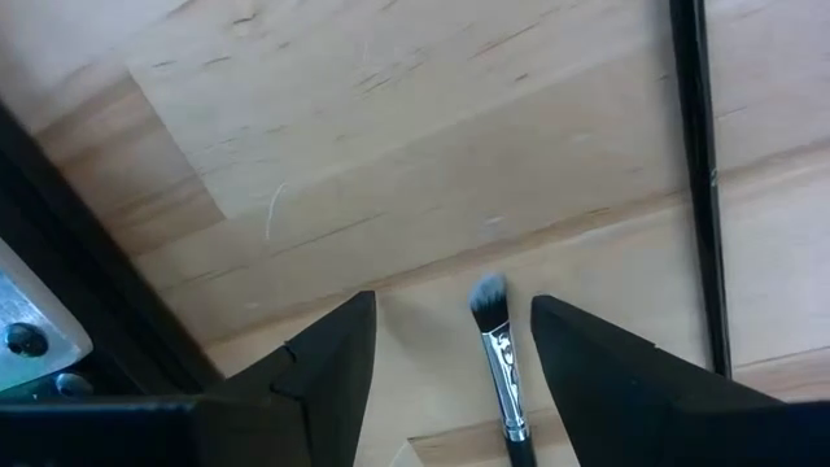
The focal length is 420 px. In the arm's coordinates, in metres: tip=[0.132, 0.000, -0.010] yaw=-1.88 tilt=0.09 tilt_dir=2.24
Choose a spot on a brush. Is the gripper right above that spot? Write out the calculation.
Brush: at (488, 296)
Spot straight below the gripper: (457, 310)
Gap right in the image ≈ 0.006 m
Gap up in the image ≈ 0.006 m
Image right, in the arm's axes = (cos(yaw), sin(yaw)) = (cos(-1.88), sin(-1.88)) = (-0.304, -0.953)
Image up, in the arm's axes = (-sin(yaw), cos(yaw)) = (0.953, -0.304)
Move = gap right · image right + gap up · image up = 0.006 · (-0.304, -0.953) + 0.006 · (0.953, -0.304) = (0.004, -0.008) m
Goal = tip + move = (0.132, 0.000) + (0.004, -0.008) = (0.136, -0.008) m
Length of the move = √(0.004² + (-0.008)²) = 0.009 m
Lined up (within 0.02 m)? 0.009 < 0.02, so yes
